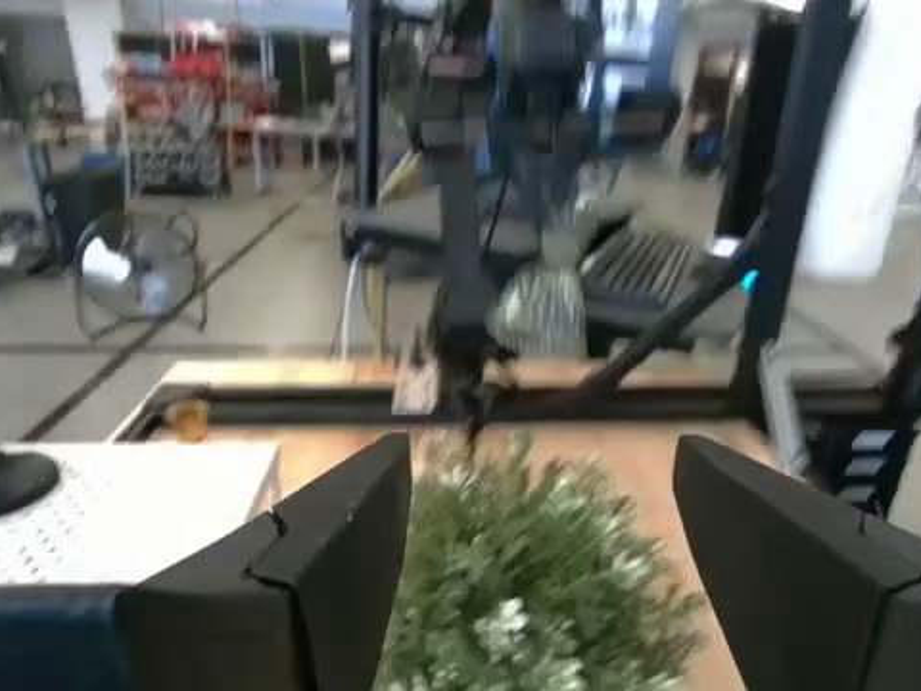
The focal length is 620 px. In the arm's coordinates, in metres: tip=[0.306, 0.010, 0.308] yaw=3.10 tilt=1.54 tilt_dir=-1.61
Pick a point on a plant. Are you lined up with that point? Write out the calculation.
Plant: pixel (545, 607)
Going straight down, the gripper lands: below the picture
Error right in the picture ≈ 0.019 m
Error up in the picture ≈ 0.129 m
Picture right, in the arm's axes = (cos(yaw), sin(yaw)) = (cos(3.10), sin(3.10)) = (-0.999, 0.042)
Picture up, in the arm's axes = (-sin(yaw), cos(yaw)) = (-0.042, -0.999)
Move = error right × picture right + error up × picture up = 0.019 × (-0.999, 0.042) + 0.129 × (-0.042, -0.999) = (-0.024, -0.128) m
Goal = tip + move = (0.306, 0.010) + (-0.024, -0.128) = (0.282, -0.118) m
Distance to move = √((-0.024)² + (-0.128)²) = 0.130 m
Lined up (within 0.02 m)? 0.130 ≥ 0.02, so no
